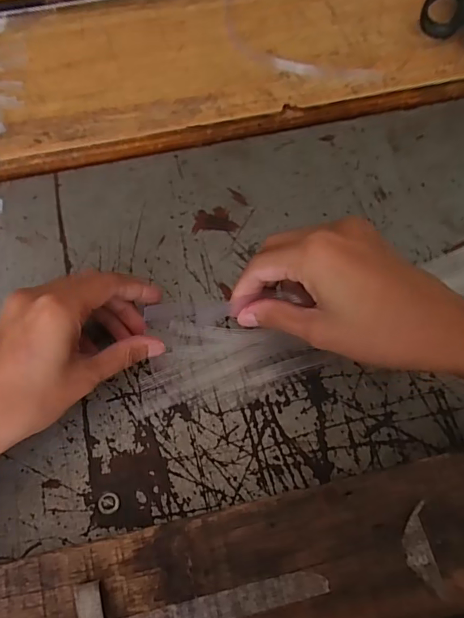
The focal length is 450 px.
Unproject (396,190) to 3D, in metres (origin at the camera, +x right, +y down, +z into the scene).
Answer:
(0.120, -0.085, 0.351)

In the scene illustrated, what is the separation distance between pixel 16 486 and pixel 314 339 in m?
0.19

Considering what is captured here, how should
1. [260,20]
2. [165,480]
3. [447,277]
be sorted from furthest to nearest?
[260,20] → [447,277] → [165,480]

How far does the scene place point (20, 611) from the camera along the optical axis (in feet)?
0.58

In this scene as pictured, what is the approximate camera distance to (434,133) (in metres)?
0.38

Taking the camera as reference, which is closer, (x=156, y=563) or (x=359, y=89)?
(x=156, y=563)

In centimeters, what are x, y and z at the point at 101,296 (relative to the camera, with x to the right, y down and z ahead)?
(-7.2, -0.6, 24.9)

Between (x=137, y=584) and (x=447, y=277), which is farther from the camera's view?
(x=447, y=277)

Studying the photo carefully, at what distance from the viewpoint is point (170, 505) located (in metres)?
0.24

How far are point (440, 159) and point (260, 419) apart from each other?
24.6cm

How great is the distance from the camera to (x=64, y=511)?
241mm

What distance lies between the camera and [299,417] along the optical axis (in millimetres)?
269

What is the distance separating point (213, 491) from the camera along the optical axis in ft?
0.81

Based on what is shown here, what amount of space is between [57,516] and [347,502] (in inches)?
6.26

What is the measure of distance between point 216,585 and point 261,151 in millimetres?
302

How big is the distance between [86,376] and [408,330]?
0.531ft

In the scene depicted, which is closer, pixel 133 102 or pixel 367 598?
pixel 367 598

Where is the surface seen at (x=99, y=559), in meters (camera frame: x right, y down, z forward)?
(-0.059, 0.111, 0.187)

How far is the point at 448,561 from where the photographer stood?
0.19 meters

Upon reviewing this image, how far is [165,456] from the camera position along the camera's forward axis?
25.6cm

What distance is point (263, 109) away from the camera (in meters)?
0.37

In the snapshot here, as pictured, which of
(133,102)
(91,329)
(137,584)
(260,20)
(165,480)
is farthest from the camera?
(260,20)

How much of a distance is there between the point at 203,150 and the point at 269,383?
196 millimetres
